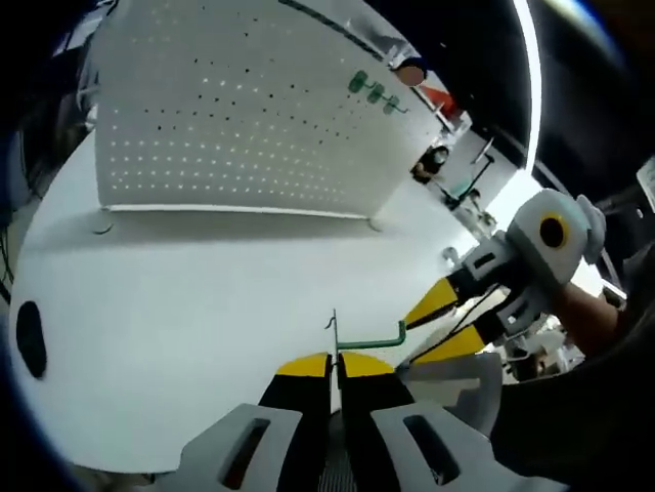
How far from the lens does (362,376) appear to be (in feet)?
0.251

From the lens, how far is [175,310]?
219mm

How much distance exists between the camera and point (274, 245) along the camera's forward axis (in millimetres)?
395

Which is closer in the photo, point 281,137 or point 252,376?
point 252,376

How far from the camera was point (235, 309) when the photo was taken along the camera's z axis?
27.2 centimetres

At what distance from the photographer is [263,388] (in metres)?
0.215

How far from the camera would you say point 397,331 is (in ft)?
1.303

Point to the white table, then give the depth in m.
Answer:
(194, 297), 0.248 m

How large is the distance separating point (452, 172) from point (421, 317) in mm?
5424

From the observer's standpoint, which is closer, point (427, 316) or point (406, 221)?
point (427, 316)

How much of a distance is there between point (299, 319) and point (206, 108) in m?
0.344

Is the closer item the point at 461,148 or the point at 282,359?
the point at 282,359

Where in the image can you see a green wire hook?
(370, 343)

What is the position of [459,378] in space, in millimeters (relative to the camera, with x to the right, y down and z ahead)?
(201, 201, 254)

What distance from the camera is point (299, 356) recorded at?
0.272 meters

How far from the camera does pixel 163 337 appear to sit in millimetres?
187

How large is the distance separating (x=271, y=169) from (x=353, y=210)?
0.964ft

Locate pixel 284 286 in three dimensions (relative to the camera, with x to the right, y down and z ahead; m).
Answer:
(-0.076, 0.058, 0.343)

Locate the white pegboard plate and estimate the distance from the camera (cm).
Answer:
(235, 113), 25.3 cm

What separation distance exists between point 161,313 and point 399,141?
576 millimetres
